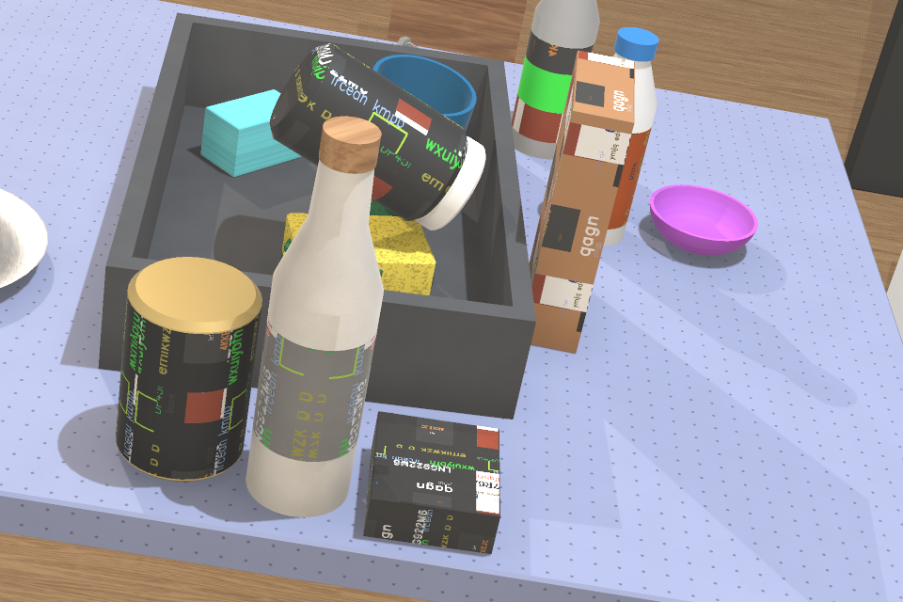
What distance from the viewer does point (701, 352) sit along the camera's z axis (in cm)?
117.4

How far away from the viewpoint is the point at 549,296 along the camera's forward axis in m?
1.123

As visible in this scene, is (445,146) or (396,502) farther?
(445,146)

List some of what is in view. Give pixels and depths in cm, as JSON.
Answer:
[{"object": "block", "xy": [243, 134], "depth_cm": 124.7}, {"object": "bottle", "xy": [320, 336], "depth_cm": 88.9}]

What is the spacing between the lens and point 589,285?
3.660 feet

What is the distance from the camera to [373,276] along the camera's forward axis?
2.930 feet

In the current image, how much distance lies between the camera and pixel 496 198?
1182 millimetres

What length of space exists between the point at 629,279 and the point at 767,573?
31.6 centimetres

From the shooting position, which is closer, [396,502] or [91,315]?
[396,502]

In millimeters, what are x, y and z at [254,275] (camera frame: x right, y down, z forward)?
(-119, -16, 1019)

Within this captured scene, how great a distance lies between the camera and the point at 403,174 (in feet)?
3.626

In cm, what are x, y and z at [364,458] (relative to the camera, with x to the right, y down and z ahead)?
(-5.2, 9.4, 101.0)

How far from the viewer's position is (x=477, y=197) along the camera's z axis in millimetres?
1292

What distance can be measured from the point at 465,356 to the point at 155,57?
514 millimetres

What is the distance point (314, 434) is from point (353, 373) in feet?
0.137

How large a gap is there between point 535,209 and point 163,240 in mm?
299

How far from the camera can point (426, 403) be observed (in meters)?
1.061

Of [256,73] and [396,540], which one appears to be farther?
[256,73]
